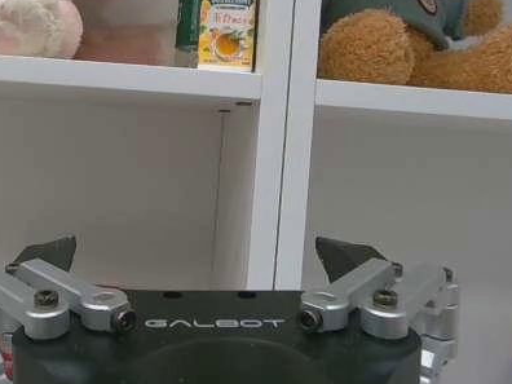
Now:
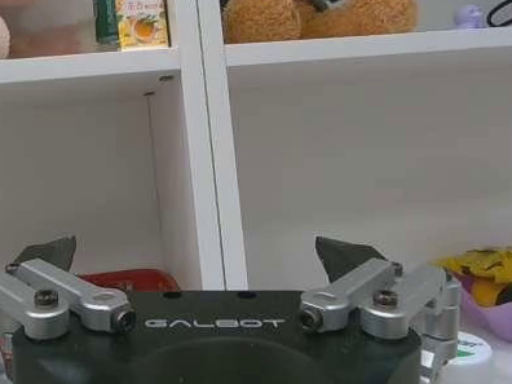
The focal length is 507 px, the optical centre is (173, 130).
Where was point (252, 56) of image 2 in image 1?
[348, 96]
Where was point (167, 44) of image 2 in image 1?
[250, 67]
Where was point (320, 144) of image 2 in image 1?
[408, 196]
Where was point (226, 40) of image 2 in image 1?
[320, 73]
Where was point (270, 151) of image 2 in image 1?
[349, 195]
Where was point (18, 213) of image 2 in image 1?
[68, 211]
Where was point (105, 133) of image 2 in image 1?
[171, 144]
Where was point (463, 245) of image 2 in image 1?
out of view
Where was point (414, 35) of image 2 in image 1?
out of view
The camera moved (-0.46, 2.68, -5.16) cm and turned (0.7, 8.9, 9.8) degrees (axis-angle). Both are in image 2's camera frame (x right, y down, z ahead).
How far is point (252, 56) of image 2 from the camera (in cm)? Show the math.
Same point in image 1: (348, 96)
Lens distortion: small
Without the rotation = (348, 96) rotated by (-0.7, -8.9, -9.8) degrees = (257, 82)
Disparity in y = 82 - 56 = 26 px
Pixels from centre = 82 - 130 = -48 px
Depth = (focal length · move down - pixels from centre · move ahead) / disparity = (507 · 2.68 - (-48) · (-5.16)) / 26 = (1358.76 - 247.68) / 26 = 1111.08 / 26 = 42.7 cm
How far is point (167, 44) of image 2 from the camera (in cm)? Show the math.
Same point in image 1: (250, 67)
Lens distortion: small
Without the rotation = (250, 67) rotated by (-0.7, -8.9, -9.8) degrees = (160, 68)
Disparity in y = 68 - 44 = 24 px
Pixels from centre = 68 - 130 = -62 px
Depth = (focal length · move down - pixels from centre · move ahead) / disparity = (507 · 2.68 - (-62) · (-5.16)) / 24 = (1358.76 - 319.92) / 24 = 1038.84 / 24 = 43.3 cm
